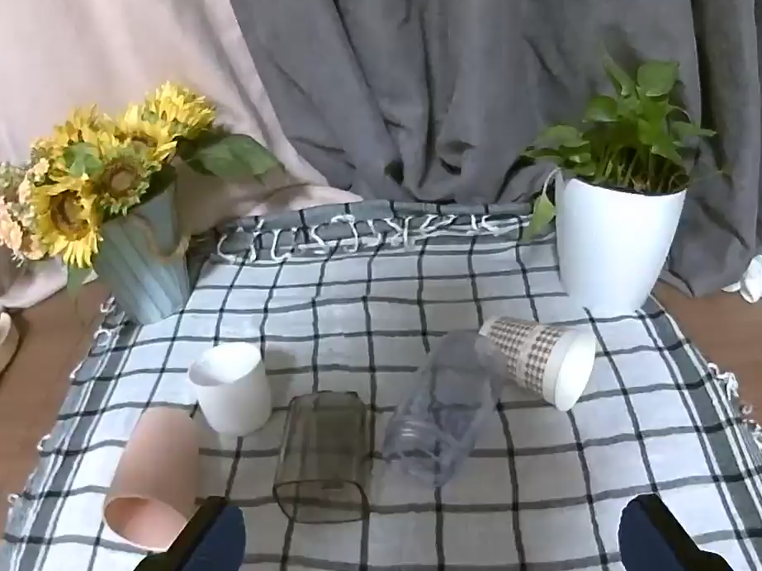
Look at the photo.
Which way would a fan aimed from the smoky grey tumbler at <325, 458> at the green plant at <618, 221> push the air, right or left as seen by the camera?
right
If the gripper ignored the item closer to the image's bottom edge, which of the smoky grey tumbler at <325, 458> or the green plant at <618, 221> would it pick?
the green plant
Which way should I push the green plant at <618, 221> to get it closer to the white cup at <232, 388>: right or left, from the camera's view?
left
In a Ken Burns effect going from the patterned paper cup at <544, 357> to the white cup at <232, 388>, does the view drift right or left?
left
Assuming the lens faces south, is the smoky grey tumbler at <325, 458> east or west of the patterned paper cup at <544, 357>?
east
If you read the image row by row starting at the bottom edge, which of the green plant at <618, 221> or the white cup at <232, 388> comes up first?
the white cup
